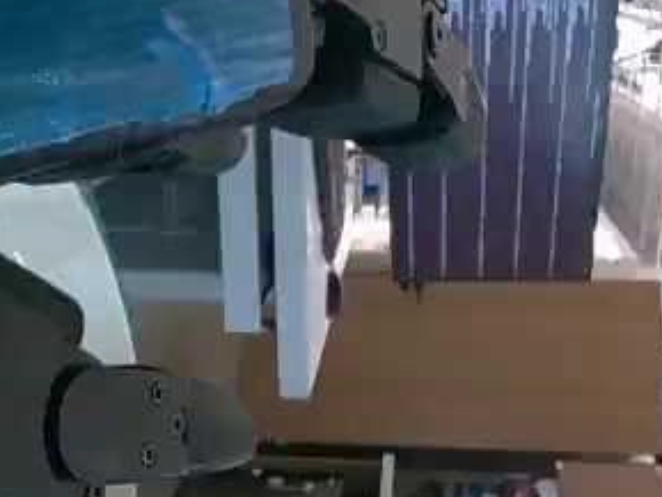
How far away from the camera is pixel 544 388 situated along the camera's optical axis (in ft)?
14.893

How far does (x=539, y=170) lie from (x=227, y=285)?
2.010 feet

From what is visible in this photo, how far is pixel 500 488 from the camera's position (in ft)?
14.392

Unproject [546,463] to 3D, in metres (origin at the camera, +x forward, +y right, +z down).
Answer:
(4.440, 1.076, 1.079)

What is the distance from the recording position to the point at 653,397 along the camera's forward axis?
4531 mm

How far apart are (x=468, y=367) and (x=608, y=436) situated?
77.0cm

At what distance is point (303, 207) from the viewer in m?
1.395

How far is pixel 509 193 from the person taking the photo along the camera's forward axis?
5.392 ft

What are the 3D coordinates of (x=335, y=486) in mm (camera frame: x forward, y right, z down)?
(3581, 18, 965)

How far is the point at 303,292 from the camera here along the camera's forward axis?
1427 mm

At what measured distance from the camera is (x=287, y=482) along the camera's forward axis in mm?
3712

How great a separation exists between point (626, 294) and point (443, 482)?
140.2 cm

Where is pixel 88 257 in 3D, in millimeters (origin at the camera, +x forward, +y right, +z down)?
(411, -111, 5)

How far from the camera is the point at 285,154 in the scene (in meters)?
1.375

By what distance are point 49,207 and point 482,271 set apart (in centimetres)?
133.7

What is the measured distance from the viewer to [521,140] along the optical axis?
5.393 feet
